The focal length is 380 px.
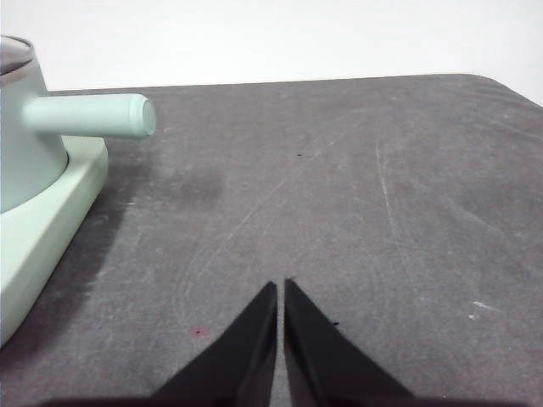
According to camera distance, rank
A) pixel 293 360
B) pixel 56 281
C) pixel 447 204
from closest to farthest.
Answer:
pixel 293 360 < pixel 56 281 < pixel 447 204

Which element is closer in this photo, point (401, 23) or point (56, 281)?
point (56, 281)

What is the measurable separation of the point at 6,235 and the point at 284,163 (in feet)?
0.890

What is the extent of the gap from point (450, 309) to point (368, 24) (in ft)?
1.740

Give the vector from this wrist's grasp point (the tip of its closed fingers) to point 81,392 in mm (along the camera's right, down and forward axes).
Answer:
(-112, 78, 93)

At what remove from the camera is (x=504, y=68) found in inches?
27.01

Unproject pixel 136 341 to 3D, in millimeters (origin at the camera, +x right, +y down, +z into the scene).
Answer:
(-90, 88, 243)

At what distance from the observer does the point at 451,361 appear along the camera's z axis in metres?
0.228

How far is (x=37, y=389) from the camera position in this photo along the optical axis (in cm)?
21.7

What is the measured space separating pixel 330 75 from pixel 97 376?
60.0cm

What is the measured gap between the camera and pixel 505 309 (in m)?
0.259

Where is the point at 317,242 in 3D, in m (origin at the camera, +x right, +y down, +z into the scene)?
(0.033, 0.034, 0.319)

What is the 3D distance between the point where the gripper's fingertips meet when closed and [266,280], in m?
0.164

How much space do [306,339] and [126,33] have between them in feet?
2.232

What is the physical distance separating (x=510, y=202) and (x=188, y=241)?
301 mm

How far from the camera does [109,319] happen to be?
0.848 feet

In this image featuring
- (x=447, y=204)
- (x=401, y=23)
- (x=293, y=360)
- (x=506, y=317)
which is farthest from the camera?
(x=401, y=23)

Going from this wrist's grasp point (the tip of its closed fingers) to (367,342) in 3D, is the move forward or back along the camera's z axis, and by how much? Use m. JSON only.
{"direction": "forward", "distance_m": 0.116}

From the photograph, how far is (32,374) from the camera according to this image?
0.739 ft

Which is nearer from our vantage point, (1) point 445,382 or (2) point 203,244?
(1) point 445,382

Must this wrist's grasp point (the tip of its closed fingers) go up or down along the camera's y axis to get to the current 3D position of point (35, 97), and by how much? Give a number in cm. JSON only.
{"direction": "up", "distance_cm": 10.3}

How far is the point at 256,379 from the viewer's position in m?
0.083

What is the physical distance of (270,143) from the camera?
0.480m

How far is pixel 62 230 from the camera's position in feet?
0.904

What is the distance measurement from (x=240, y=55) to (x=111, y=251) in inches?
18.05

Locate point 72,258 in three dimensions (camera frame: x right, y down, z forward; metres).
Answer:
(-0.165, 0.045, 0.308)

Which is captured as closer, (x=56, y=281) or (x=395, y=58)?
(x=56, y=281)
